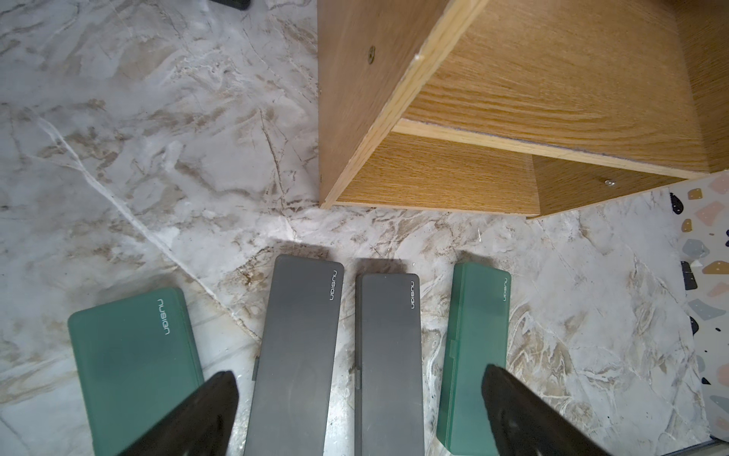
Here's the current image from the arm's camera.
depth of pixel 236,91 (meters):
0.275
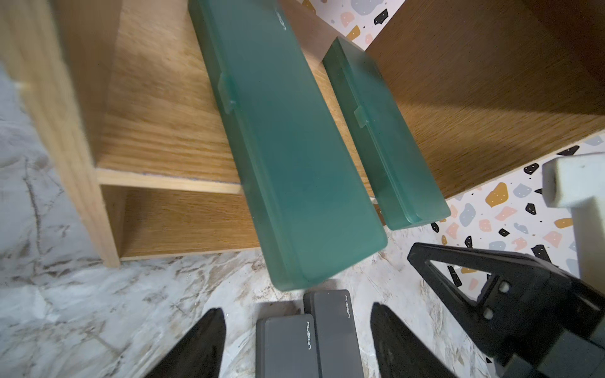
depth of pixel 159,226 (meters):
0.217
